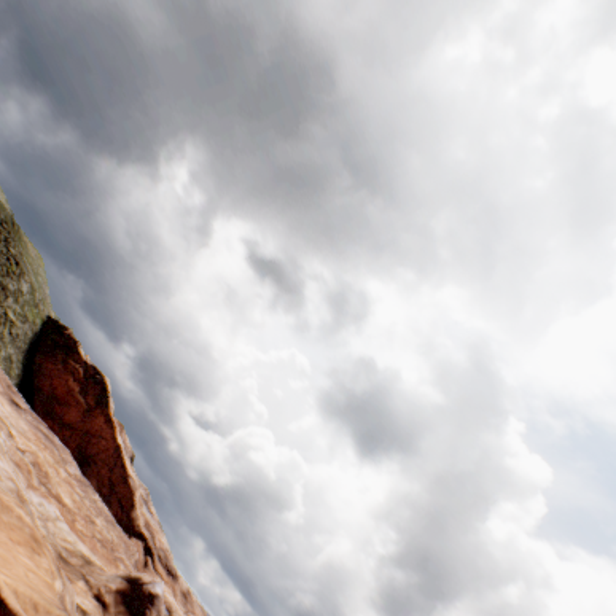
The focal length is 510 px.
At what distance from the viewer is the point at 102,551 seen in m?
31.0

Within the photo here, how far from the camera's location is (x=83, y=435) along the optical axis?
167ft

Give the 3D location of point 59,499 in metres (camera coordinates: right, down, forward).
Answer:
(-15.23, 11.85, 31.31)

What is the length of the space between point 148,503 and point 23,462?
151 feet

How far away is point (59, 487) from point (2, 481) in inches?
608

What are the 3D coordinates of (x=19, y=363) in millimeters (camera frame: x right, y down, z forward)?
(-27582, 5558, 49710)

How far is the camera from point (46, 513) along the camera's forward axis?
27.4 meters

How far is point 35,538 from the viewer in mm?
13988

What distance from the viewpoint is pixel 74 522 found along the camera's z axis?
100ft

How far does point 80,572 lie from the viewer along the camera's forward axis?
24.3 metres

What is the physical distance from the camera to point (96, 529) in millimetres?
32664

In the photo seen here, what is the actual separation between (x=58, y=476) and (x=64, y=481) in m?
0.63

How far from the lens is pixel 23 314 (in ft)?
170

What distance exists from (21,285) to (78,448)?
17.2 m

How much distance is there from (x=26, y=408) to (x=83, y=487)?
7593mm

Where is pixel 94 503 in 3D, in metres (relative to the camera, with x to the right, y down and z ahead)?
(-15.12, 14.03, 36.06)

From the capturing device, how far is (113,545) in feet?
109
